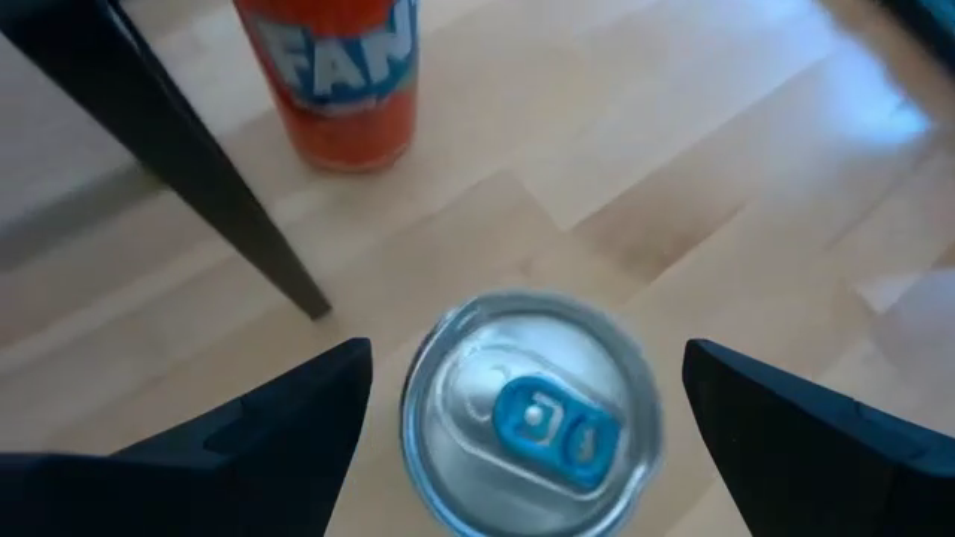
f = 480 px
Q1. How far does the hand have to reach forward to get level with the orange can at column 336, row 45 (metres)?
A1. 0.076 metres.

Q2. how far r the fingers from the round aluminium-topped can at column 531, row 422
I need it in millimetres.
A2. 20 millimetres.

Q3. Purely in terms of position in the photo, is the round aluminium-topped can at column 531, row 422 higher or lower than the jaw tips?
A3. Lower.

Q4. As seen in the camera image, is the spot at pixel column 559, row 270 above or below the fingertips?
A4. Above.

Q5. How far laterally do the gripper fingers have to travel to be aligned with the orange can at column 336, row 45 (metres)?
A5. Left by 0.058 metres.

